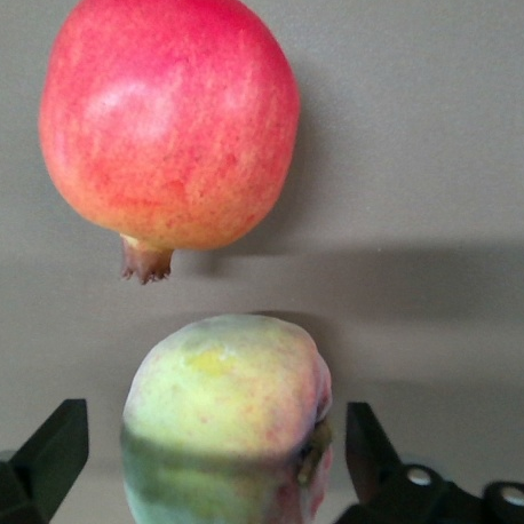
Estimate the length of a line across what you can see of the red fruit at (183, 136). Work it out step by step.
Actual size ≈ 7.3 cm
Endpoints: (79, 2), (253, 226)
Size in pixels = sqrt((253 - 79)^2 + (226 - 2)^2) = 284 px
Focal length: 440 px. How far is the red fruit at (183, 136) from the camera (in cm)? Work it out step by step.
Depth = focal length * actual size / size in pixels = 440 * 7.3 / 284 = 11.3 cm
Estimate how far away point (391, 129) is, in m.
0.17
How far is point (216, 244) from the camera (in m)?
0.13
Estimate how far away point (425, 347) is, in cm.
17.2
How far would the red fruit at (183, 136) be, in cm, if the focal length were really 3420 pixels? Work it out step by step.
Depth = focal length * actual size / size in pixels = 3420 * 7.3 / 284 = 87.9 cm
